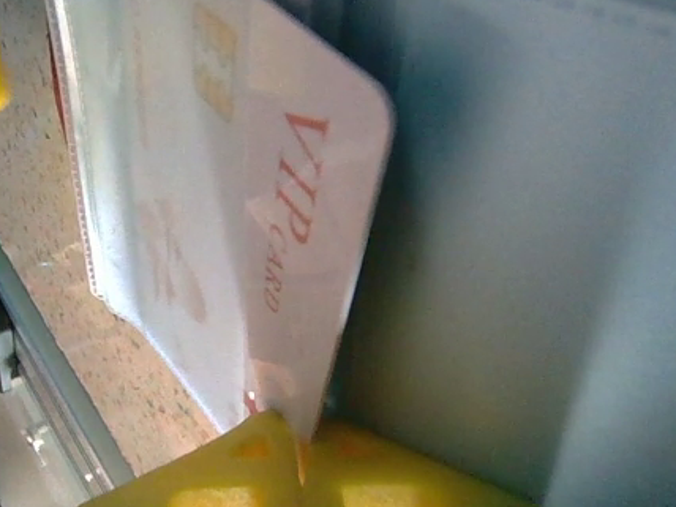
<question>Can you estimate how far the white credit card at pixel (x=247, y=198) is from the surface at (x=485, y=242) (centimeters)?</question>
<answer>2.8 cm</answer>
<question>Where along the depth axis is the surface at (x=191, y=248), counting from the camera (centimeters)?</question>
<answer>9.3 cm</answer>
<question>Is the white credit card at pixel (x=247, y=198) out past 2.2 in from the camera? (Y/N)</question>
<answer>Y</answer>
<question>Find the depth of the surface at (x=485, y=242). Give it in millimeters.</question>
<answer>69 mm</answer>
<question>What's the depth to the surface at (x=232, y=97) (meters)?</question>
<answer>0.069 m</answer>
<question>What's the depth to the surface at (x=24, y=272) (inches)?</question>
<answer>9.4 in</answer>
